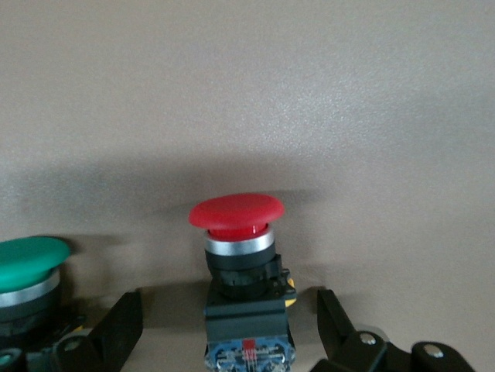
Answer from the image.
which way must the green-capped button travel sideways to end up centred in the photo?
right
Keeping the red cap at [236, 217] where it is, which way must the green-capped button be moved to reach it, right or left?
right
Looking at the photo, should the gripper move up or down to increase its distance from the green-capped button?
down
